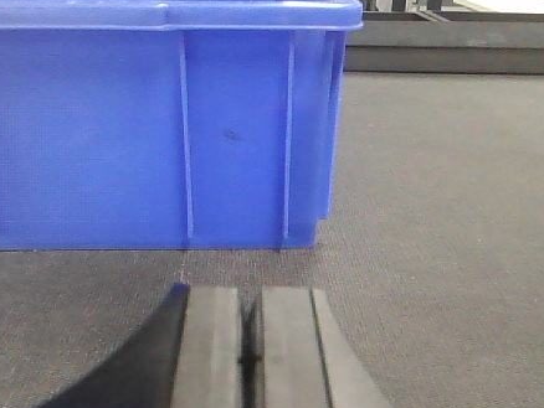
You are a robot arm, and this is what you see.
(1) Say the depth of the blue bin at column 101, row 113.
Solution: 38.0 centimetres.
(2) Can you tell how far the surface at column 178, row 41 is from the camera?
Solution: 36.2 centimetres.
(3) Please estimate how far the surface at column 227, row 156 lies from the blue bin at column 101, row 113.
Solution: 8.5 centimetres.
(4) Ranking the surface at column 129, row 393 and the surface at column 237, row 313 by distance from the camera, which comes out farther?
Solution: The surface at column 237, row 313.
(5) Which has the larger distance to the camera, the surface at column 521, row 103 or the surface at column 227, row 156?
Solution: The surface at column 521, row 103.
(6) How far apart, point to point, are the surface at column 178, row 41 and the surface at column 237, row 313?
Solution: 28.1 centimetres.
(7) How far off is the surface at column 62, row 304 from whoever took this picture?
Solution: 36.5 centimetres.
